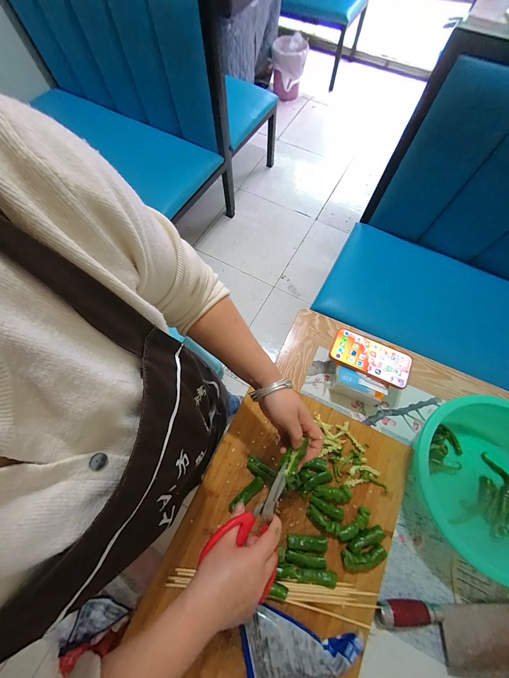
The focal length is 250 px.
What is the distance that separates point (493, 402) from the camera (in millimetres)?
454

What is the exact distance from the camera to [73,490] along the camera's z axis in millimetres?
164

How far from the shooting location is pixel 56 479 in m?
0.161

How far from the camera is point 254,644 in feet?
1.234

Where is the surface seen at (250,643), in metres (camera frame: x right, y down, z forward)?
(-0.006, 0.463, 0.380)

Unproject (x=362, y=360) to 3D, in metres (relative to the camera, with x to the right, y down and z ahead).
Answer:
(0.224, 0.045, 0.520)

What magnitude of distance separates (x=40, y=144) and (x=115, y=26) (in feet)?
5.630

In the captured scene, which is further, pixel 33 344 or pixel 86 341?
pixel 86 341

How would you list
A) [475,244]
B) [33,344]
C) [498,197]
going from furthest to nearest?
[475,244]
[498,197]
[33,344]

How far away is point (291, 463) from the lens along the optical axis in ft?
1.155

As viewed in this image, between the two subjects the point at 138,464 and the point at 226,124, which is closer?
the point at 138,464

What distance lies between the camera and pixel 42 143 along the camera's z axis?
0.448ft

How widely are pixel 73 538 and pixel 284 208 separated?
1.900 m

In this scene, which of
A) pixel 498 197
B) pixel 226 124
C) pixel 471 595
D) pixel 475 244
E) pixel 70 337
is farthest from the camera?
pixel 226 124

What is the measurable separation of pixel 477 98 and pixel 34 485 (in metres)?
1.160

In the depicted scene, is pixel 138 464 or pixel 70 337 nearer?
pixel 70 337

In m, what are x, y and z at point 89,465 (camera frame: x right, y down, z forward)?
(-0.116, 0.089, 0.176)

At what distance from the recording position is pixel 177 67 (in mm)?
1154

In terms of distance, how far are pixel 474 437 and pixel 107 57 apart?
6.952ft

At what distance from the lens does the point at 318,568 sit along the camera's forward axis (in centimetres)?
41.5

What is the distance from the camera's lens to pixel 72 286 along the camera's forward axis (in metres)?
0.149

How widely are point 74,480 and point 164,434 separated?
7.0cm

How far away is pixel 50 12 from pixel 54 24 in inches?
1.40
